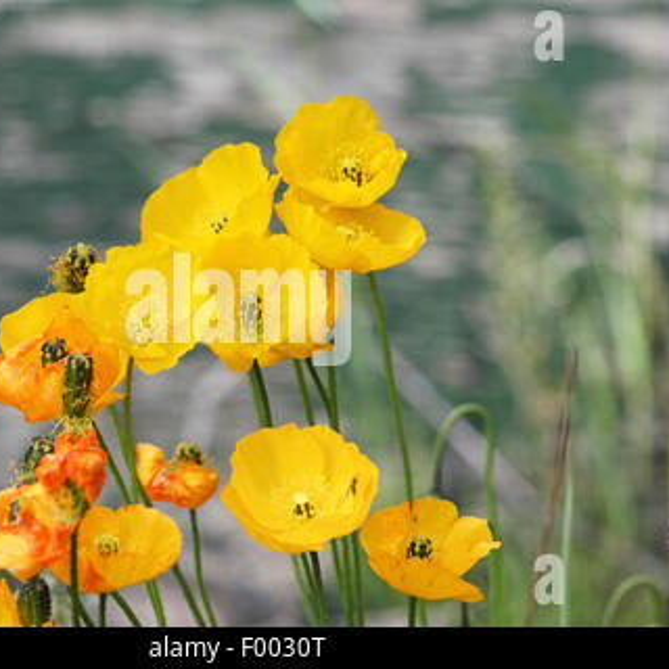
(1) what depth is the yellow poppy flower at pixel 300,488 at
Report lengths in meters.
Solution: about 0.51m
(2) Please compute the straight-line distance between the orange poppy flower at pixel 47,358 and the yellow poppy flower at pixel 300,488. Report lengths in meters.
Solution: about 0.10m
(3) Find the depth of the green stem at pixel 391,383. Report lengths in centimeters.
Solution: about 49cm
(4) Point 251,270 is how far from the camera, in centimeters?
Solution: about 47cm
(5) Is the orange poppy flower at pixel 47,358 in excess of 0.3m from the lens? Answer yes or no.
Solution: yes
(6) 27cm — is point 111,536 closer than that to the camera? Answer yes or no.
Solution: no
